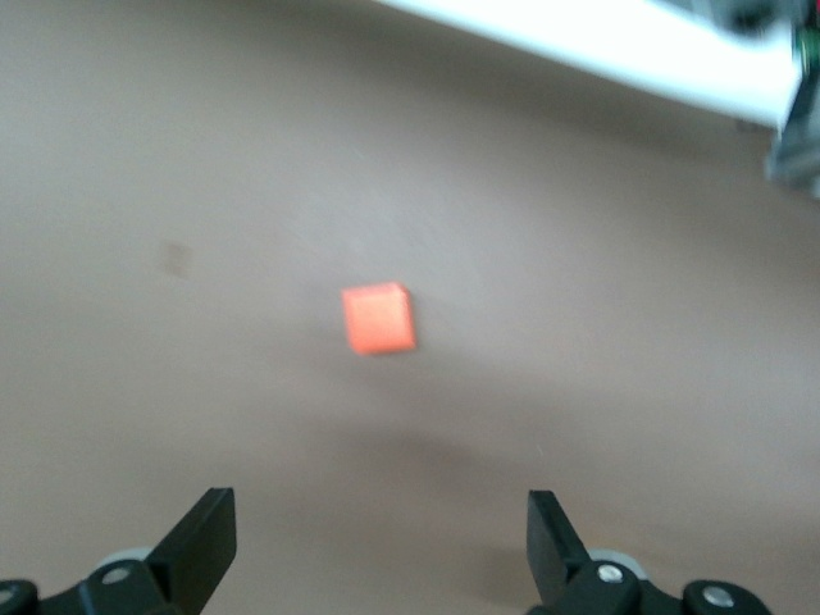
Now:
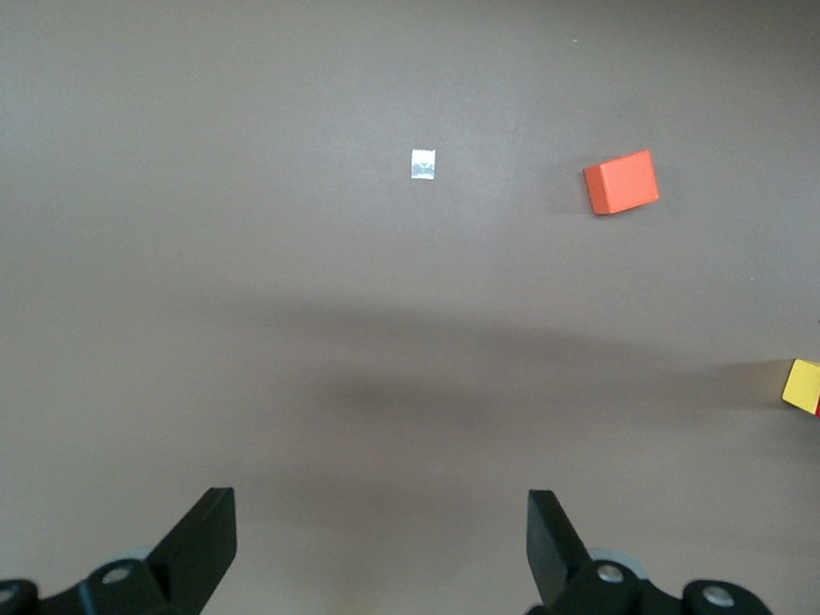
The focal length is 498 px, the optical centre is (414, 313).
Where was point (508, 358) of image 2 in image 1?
[247, 499]
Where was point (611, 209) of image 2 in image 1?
[355, 351]
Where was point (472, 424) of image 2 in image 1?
hidden
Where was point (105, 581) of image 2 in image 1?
on the gripper
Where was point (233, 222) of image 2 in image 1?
out of view
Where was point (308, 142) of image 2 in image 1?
[57, 220]
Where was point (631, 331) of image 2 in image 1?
[394, 491]
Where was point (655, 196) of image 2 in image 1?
[410, 344]
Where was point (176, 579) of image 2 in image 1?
on the gripper
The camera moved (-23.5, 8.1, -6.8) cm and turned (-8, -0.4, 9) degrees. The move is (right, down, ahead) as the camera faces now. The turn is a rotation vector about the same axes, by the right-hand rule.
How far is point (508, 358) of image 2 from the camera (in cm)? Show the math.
In image 1: (247, 499)
Lens distortion: small
With the camera's turn undone = (247, 499) rotated by (8, 0.4, -9) degrees = (282, 445)
Disparity in x = 282 - 508 = -226 px
Pixels from centre = 282 - 414 = -132 px
Depth = (focal length · move right - pixels from centre · move ahead) / disparity = (498 · (-23.5) - (-132) · (-6.8)) / (-226) = (-11703 - 897.6) / (-226) = -12600.6 / (-226) = 55.8 cm
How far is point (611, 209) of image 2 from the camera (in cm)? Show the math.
In image 1: (355, 351)
Lens distortion: small
With the camera's turn undone = (355, 351) rotated by (8, 0.4, -9) degrees = (360, 290)
Disparity in x = 360 - 611 = -251 px
Pixels from centre = 360 - 414 = -54 px
Depth = (focal length · move right - pixels from centre · move ahead) / disparity = (498 · (-23.5) - (-54) · (-6.8)) / (-251) = (-11703 - 367.2) / (-251) = -12070.2 / (-251) = 48.1 cm
